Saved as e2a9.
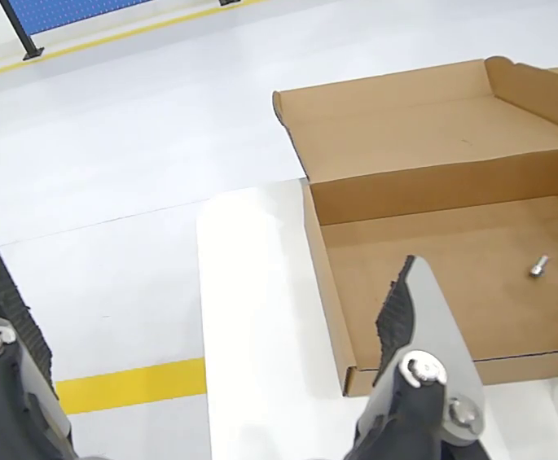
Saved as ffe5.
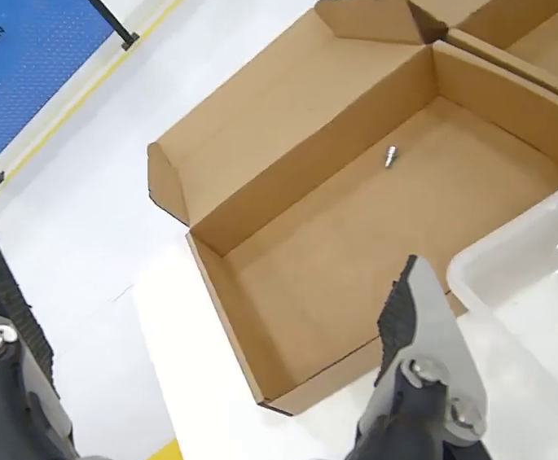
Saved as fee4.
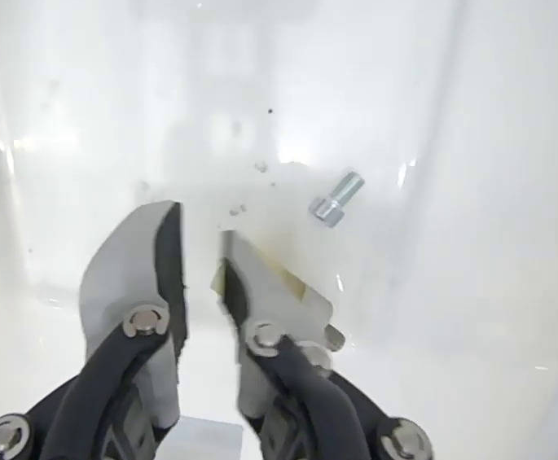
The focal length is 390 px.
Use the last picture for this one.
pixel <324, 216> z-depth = 164mm.
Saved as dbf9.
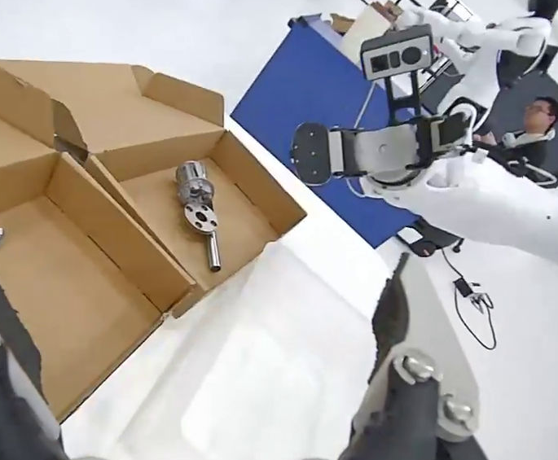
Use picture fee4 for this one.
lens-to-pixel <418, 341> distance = 182mm.
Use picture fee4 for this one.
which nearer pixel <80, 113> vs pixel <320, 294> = Pixel <80, 113>.
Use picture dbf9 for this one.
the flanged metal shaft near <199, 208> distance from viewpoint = 563mm.
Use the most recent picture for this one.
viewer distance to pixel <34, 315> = 329mm.
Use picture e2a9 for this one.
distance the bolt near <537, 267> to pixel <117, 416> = 984mm.
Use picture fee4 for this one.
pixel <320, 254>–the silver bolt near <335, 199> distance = 24mm.
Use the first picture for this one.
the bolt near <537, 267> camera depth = 436mm.
